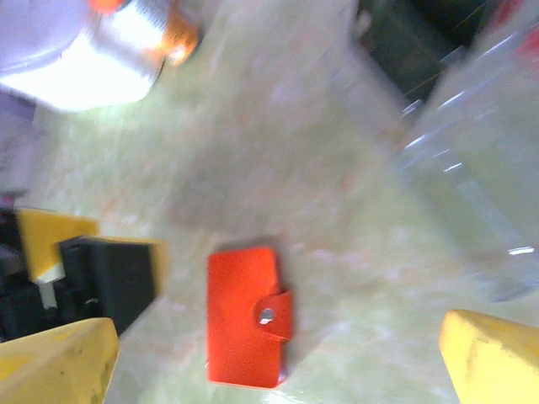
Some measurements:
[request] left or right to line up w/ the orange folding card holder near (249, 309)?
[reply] Left.
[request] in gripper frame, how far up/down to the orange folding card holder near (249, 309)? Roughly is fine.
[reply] 4 inches down.
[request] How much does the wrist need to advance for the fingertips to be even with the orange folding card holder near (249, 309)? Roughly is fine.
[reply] Roughly 5 inches.
